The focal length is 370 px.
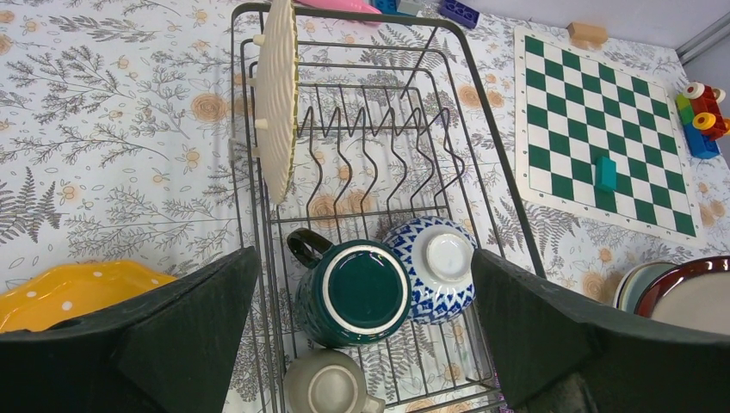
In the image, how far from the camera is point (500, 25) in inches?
24.50

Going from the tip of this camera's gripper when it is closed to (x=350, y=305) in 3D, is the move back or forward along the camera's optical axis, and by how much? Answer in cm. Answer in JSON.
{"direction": "forward", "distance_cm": 13.3}

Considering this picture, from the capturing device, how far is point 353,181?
44.3 centimetres

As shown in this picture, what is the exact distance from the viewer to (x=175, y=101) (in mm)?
419

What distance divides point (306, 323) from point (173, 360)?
0.24 meters

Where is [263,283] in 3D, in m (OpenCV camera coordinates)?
(-0.105, 0.074, 0.376)

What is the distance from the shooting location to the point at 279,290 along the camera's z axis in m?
0.38

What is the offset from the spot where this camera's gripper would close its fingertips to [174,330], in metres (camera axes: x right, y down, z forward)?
(-0.043, 0.010, -0.063)

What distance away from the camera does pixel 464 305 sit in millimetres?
360

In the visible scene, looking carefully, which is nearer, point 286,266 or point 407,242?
point 407,242

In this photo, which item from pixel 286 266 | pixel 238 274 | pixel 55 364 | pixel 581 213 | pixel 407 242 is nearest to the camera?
pixel 55 364

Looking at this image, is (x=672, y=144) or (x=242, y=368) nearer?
(x=242, y=368)

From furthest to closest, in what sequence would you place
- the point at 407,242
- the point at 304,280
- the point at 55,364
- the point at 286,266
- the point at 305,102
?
the point at 305,102 > the point at 286,266 > the point at 407,242 > the point at 304,280 > the point at 55,364

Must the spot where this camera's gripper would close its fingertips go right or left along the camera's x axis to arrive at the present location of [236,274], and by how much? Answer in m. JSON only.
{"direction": "left", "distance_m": 0.042}

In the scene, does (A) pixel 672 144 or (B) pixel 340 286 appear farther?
(A) pixel 672 144

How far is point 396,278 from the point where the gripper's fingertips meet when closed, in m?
0.16

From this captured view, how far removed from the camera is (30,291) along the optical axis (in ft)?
1.00

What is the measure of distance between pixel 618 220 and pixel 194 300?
60.2cm

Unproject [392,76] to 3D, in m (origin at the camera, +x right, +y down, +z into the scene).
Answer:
(0.037, -0.188, 0.518)

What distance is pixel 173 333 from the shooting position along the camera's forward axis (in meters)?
0.09

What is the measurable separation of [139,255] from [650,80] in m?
0.86

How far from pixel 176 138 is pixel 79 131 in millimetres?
92

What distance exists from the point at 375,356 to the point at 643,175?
520mm

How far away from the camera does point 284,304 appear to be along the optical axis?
1.226 feet

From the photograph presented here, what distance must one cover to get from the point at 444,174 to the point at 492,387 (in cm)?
25.6

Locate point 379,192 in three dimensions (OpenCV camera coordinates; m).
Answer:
(0.015, -0.022, 0.447)

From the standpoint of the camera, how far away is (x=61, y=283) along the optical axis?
0.32 metres
